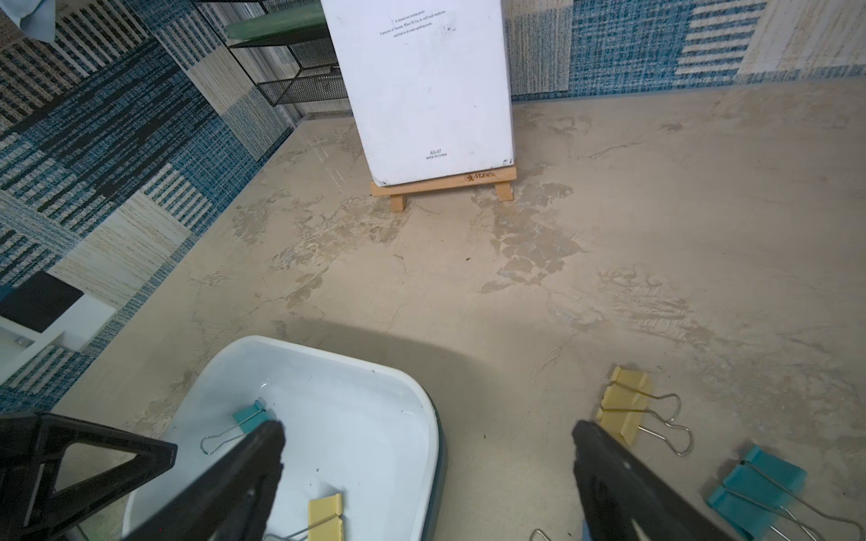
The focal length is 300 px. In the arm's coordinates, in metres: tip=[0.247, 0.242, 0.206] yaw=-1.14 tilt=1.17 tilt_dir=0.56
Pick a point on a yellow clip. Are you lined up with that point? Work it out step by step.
Yellow clip: pixel (624, 409)
Where the gripper would land if it went straight down: (501, 500)
Error right in the image ≈ 0.102 m
Error up in the image ≈ 0.050 m
Image right, in the arm's axes = (cos(yaw), sin(yaw)) = (cos(-1.14), sin(-1.14)) = (0.418, -0.909)
Image up, in the arm's axes = (-sin(yaw), cos(yaw)) = (0.909, 0.418)
Move = error right * image right + error up * image up = 0.102 * (0.418, -0.909) + 0.050 * (0.909, 0.418) = (0.088, -0.072) m
Goal = tip + move = (0.247, 0.242) + (0.088, -0.072) = (0.335, 0.170) m
Distance to move = sqrt(0.088^2 + (-0.072)^2) = 0.114 m
Lined up (within 0.02 m)? 0.114 >= 0.02, so no
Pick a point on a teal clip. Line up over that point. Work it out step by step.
Teal clip: pixel (754, 487)
Where the gripper would land if it went straight down: (501, 500)
Error right in the image ≈ 0.162 m
Error up in the image ≈ 0.004 m
Image right, in the arm's axes = (cos(yaw), sin(yaw)) = (cos(-1.14), sin(-1.14)) = (0.418, -0.909)
Image up, in the arm's axes = (-sin(yaw), cos(yaw)) = (0.909, 0.418)
Move = error right * image right + error up * image up = 0.162 * (0.418, -0.909) + 0.004 * (0.909, 0.418) = (0.071, -0.146) m
Goal = tip + move = (0.247, 0.242) + (0.071, -0.146) = (0.318, 0.096) m
Distance to move = sqrt(0.071^2 + (-0.146)^2) = 0.162 m
Lined up before moving (within 0.02 m)? 0.162 >= 0.02, so no
